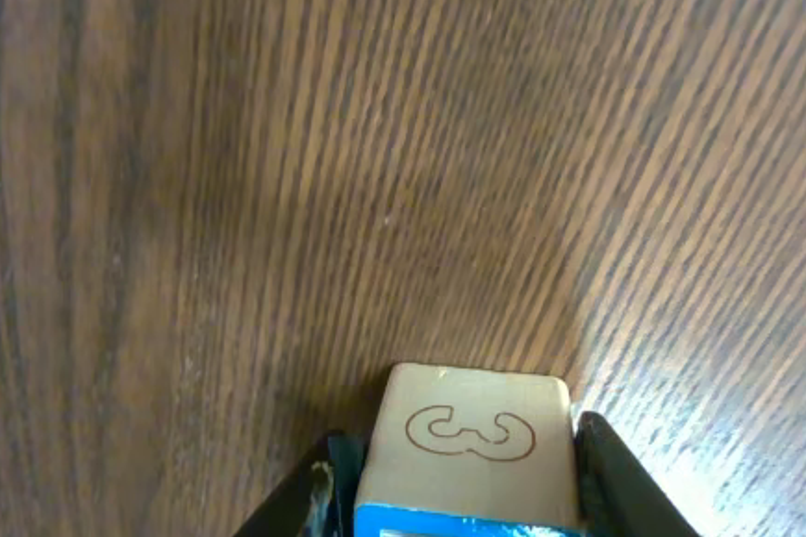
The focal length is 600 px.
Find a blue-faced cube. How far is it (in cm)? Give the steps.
Position in the image: (469, 482)
Opposite edges: (364, 470), (575, 470)
Apparent size = 575 - 364 = 211 px
True size ≈ 2.8 cm
Depth = focal length * true size / apparent size = 600 * 2.8 / 211 = 8.0 cm
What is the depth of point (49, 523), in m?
0.133
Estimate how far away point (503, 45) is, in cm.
7.8
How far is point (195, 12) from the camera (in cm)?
8.0
